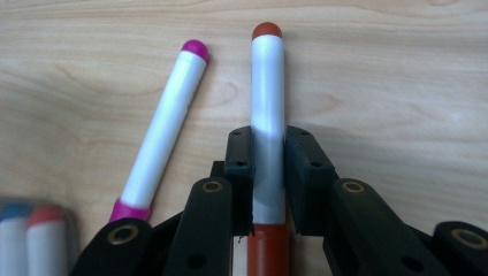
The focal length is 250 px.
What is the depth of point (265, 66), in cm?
9.8
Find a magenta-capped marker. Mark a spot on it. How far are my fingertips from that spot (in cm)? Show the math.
Where the fingertips would meet: at (263, 152), depth ≈ 11.2 cm
Magenta-capped marker: at (167, 121), depth ≈ 12.3 cm
Forward = object depth - fingertip depth = 12.3 - 11.2 = 1.1 cm
Right of the fingertips ≈ -4.6 cm
Down from the fingertips ≈ -1.5 cm
Straight-line distance = sqrt(forward^2 + right^2 + down^2) = sqrt(1.1^2 + (-4.6)^2 + (-1.5)^2) = 5.0 cm
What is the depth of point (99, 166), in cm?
14.6
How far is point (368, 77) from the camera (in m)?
0.114
